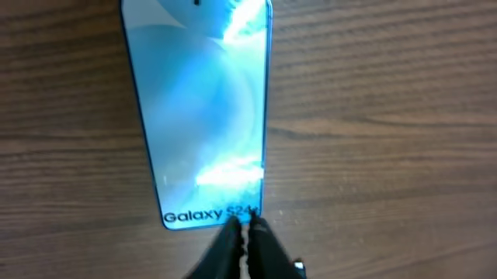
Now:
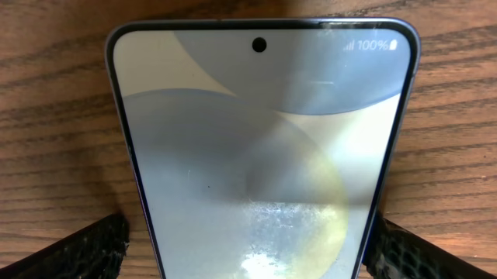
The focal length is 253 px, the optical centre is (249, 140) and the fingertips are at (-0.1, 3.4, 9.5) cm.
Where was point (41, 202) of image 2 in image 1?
[66, 109]
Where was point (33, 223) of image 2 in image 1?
[58, 125]
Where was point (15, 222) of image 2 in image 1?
[46, 125]
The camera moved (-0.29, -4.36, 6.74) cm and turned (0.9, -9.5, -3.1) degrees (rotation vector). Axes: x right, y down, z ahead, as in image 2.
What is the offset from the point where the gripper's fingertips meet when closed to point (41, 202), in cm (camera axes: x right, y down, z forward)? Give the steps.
In image 1: (66, 109)
Lens distortion: small
Corrected for the turn = (66, 109) rotated by (-0.9, 9.5, 3.1) degrees = (125, 108)
Shift in y = 108 - 202 = -94 px
Pixels from centre = 108 - 140 = -32 px
Depth = (focal length * move down - pixels from centre * move ahead) / shift = (253 * (-4.36) - (-32) * 6.74) / (-94) = (-1103.08 - (-215.68)) / (-94) = -887.4 / (-94) = 9.4 cm
Right of the camera = (x - centre x) * depth / focal length = (41 - 249) * 9.4 / 253 = -7.7 cm
Down from the camera = (y - centre y) * depth / focal length = (202 - 140) * 9.4 / 253 = 2.3 cm
Offset = (right, down, depth) - fingertips = (-7.7, 2.3, 9.4) - (-0.1, 3.4, 9.5) = (-7.6, -1.1, -0.1) cm
Between the fingers? no
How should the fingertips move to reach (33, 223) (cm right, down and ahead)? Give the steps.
In image 1: (58, 125)
Lens distortion: small
Corrected for the turn = (58, 125) rotated by (-0.9, 9.5, 3.1) degrees = (118, 122)
Shift in y = 122 - 223 = -101 px
Pixels from centre = 122 - 140 = -18 px
Depth = (focal length * move down - pixels from centre * move ahead) / shift = (253 * (-4.36) - (-18) * 6.74) / (-101) = (-1103.08 - (-121.32)) / (-101) = -981.76 / (-101) = 9.7 cm
Right of the camera = (x - centre x) * depth / focal length = (33 - 249) * 9.7 / 253 = -8.3 cm
Down from the camera = (y - centre y) * depth / focal length = (223 - 140) * 9.7 / 253 = 3.2 cm
Offset = (right, down, depth) - fingertips = (-8.3, 3.2, 9.7) - (-0.1, 3.4, 9.5) = (-8.2, -0.2, 0.2) cm
Between the fingers? no
